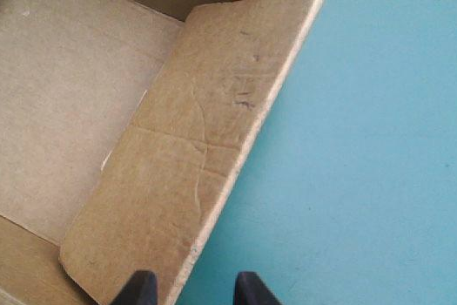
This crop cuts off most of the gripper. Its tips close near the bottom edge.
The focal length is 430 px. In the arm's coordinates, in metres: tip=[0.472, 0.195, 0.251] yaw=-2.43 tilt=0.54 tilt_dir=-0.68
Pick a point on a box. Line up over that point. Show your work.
Box: pixel (84, 130)
Going straight down, the gripper lands at: (216, 280)
Offset right in the image ~ -0.090 m
Offset up in the image ~ 0.098 m
Image right, in the arm's axes = (cos(yaw), sin(yaw)) = (cos(-2.43), sin(-2.43)) = (-0.757, -0.653)
Image up, in the arm's axes = (-sin(yaw), cos(yaw)) = (0.653, -0.757)
Move = offset right * image right + offset up * image up = -0.090 * (-0.757, -0.653) + 0.098 * (0.653, -0.757) = (0.132, -0.015) m
Goal = tip + move = (0.472, 0.195) + (0.132, -0.015) = (0.604, 0.180) m
Length of the move = sqrt(0.132**2 + (-0.015)**2) = 0.133 m
Lined up already (within 0.02 m)? 0.133 >= 0.02, so no
